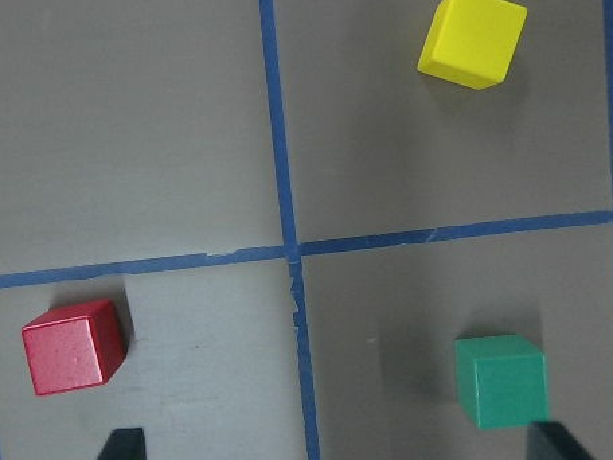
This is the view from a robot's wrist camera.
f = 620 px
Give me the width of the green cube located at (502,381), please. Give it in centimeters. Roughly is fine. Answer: I'd say 6 centimeters.
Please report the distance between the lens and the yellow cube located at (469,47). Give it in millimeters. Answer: The yellow cube located at (469,47) sits about 397 millimeters away.
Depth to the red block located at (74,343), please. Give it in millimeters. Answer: Estimated at 409 millimeters.
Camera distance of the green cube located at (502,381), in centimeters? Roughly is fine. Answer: The depth is 41 centimeters.
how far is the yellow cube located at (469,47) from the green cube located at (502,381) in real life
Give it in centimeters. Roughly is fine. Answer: It comes to 22 centimeters.
